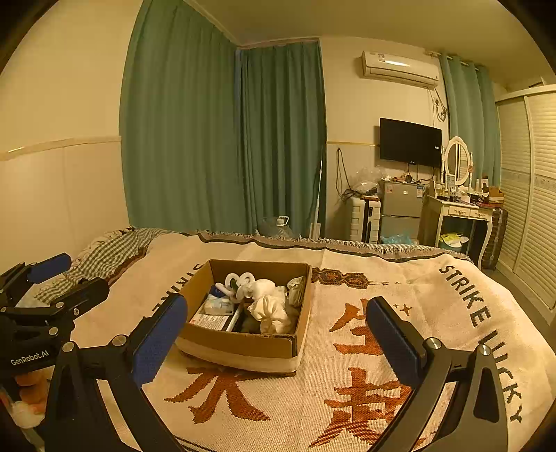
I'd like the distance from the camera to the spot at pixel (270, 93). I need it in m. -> 2.02
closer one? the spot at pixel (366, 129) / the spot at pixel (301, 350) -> spot at pixel (301, 350)
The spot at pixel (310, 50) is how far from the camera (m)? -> 1.72
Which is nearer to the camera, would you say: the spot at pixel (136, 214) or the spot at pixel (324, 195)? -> spot at pixel (136, 214)
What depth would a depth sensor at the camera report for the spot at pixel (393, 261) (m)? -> 0.58
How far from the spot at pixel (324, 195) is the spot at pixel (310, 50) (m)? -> 1.72
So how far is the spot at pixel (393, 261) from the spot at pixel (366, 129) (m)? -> 1.79
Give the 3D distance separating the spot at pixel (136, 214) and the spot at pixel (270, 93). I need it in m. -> 1.90
